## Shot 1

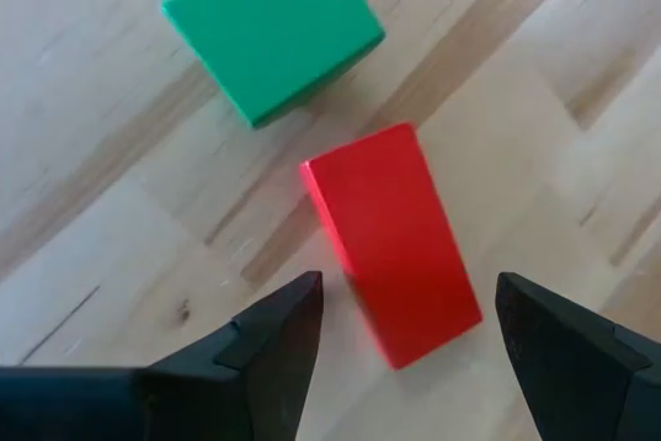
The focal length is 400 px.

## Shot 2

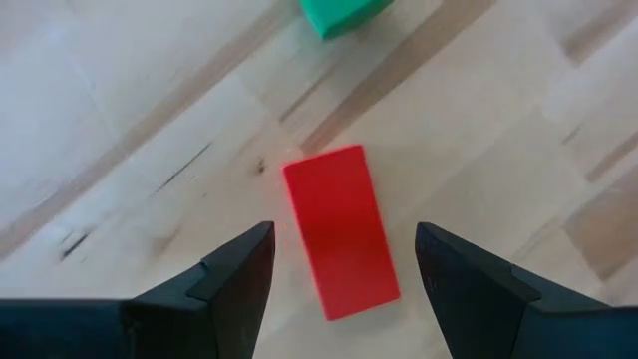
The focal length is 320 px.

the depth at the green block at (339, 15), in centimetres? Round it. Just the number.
10
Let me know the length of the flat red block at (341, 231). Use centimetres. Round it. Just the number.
6
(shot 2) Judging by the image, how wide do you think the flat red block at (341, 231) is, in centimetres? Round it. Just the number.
3
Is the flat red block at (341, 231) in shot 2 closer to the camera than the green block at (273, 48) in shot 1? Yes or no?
no
